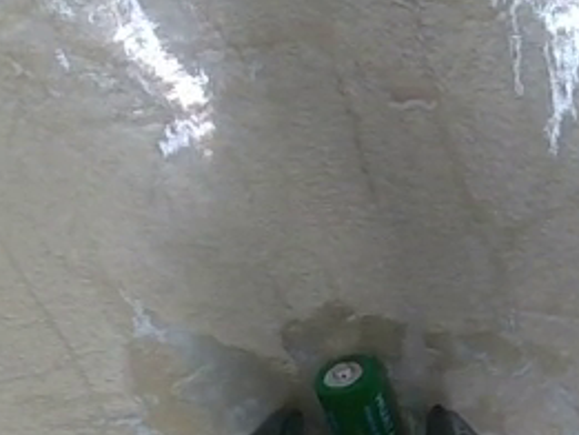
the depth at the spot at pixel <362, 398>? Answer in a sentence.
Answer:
Measured from the camera, the spot at pixel <362, 398> is 5.3 inches away.
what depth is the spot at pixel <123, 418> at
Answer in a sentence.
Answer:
The scene depth at the spot at pixel <123, 418> is 5.9 inches.
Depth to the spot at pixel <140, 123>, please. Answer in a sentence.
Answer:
From the viewpoint of this photo, the spot at pixel <140, 123> is 5.0 inches away.
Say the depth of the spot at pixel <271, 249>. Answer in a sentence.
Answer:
Measured from the camera, the spot at pixel <271, 249> is 5.3 inches away.
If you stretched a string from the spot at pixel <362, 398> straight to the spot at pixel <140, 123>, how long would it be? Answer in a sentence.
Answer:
The segment joining the spot at pixel <362, 398> and the spot at pixel <140, 123> has a length of 2.1 inches.
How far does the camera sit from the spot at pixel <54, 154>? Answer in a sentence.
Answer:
The spot at pixel <54, 154> has a depth from the camera of 5.1 inches.
